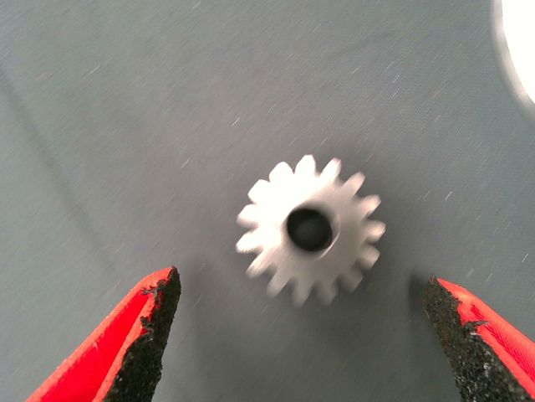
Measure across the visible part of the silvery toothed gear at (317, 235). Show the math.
Actual size ≈ 3.7 cm
Opposite edges: (252, 187), (355, 264)
Size in pixels = sqrt((355 - 252)^2 + (264 - 187)^2) = 129 px
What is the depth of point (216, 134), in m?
0.120
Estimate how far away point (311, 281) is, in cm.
9.3
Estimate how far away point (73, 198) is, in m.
0.122
